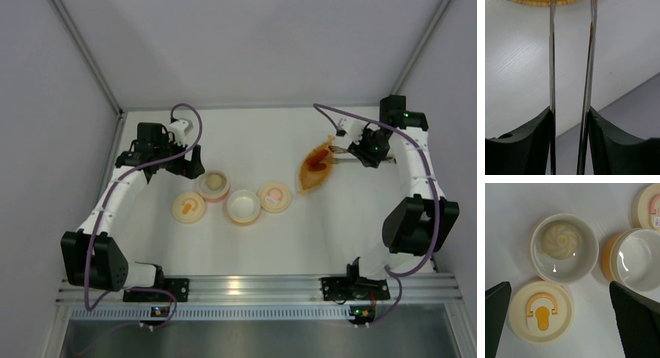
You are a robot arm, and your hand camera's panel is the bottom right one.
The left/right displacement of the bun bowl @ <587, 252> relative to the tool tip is 49 mm right.
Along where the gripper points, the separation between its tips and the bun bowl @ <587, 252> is 121 mm.
